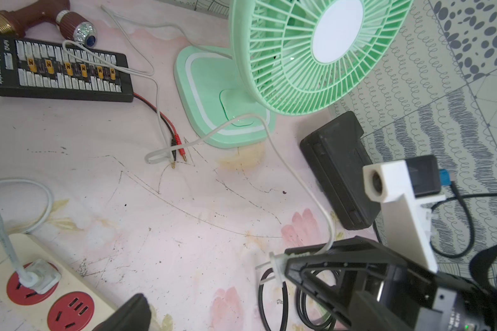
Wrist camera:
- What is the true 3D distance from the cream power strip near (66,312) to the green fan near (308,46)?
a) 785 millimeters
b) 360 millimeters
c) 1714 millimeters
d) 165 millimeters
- b
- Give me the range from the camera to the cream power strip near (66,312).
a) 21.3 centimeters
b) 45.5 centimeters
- a
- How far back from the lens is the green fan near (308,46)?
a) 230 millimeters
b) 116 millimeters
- a
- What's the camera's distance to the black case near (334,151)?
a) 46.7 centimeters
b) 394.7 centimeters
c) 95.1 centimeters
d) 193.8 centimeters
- a
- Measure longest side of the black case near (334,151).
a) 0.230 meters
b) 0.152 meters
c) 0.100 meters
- a
